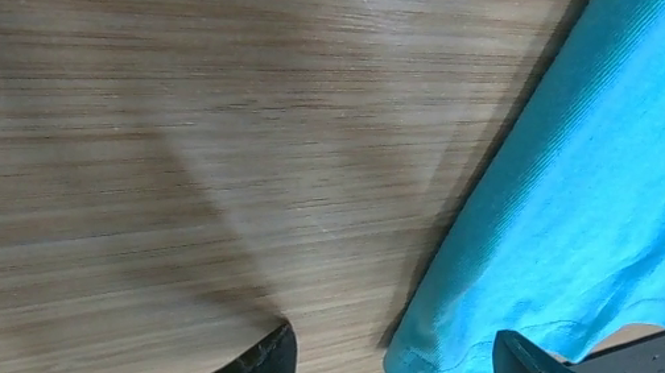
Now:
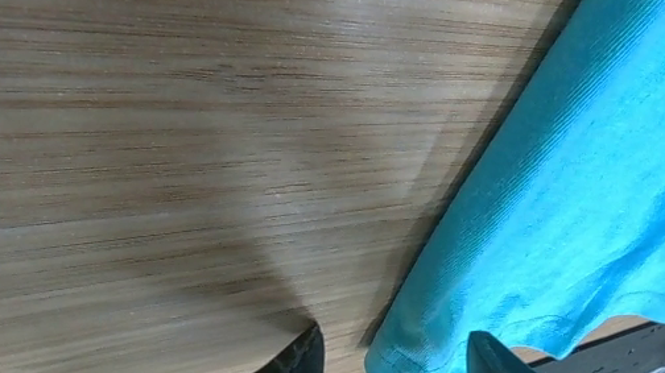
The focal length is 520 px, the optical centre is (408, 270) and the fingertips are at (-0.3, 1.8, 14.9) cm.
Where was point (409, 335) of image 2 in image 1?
[423, 337]
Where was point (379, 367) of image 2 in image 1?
[396, 367]
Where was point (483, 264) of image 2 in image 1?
[493, 270]
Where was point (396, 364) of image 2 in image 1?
[412, 364]
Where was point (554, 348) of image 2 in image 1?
[570, 352]
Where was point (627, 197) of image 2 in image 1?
[633, 206]
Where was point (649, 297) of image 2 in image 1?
[664, 304]
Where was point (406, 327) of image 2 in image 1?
[420, 329]
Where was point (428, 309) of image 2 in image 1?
[438, 312]
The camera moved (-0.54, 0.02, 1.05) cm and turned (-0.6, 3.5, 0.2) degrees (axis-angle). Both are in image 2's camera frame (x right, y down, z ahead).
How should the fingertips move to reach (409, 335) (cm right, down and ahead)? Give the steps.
In image 1: (423, 337)
Lens distortion: small
Corrected for the turn = (423, 337) rotated by (0.6, -3.5, -0.2) degrees = (391, 331)
Shift in x = 391 - 409 = -18 px
Pixels from centre = 391 - 408 = -17 px
Depth = (focal length * move right - pixels from centre * move ahead) / shift = (520 * (-0.54) - (-17) * 1.05) / (-18) = (-280.8 - (-17.85)) / (-18) = -262.95 / (-18) = 14.6 cm
Right of the camera = (x - centre x) * depth / focal length = (409 - 408) * 14.6 / 520 = 0.0 cm
Down from the camera = (y - centre y) * depth / focal length = (335 - 270) * 14.6 / 520 = 1.8 cm
Offset = (right, down, depth) - fingertips = (0.0, 1.8, 14.6) - (-0.3, 1.8, 14.9) = (0.3, 0.0, -0.3) cm
Is that point where the fingertips would close? yes
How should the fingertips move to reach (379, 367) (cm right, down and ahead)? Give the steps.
In image 1: (396, 367)
Lens distortion: small
Corrected for the turn = (396, 367) rotated by (0.6, -3.5, -0.2) degrees = (365, 362)
Shift in x = 365 - 379 = -14 px
Pixels from centre = 365 - 408 = -43 px
Depth = (focal length * move right - pixels from centre * move ahead) / shift = (520 * (-0.54) - (-43) * 1.05) / (-14) = (-280.8 - (-45.15)) / (-14) = -235.65 / (-14) = 16.8 cm
Right of the camera = (x - centre x) * depth / focal length = (379 - 408) * 16.8 / 520 = -0.9 cm
Down from the camera = (y - centre y) * depth / focal length = (367 - 270) * 16.8 / 520 = 3.1 cm
Offset = (right, down, depth) - fingertips = (-0.9, 3.1, 16.8) - (-0.3, 1.8, 14.9) = (-0.6, 1.3, 1.9) cm
Is that point where the fingertips would close? no
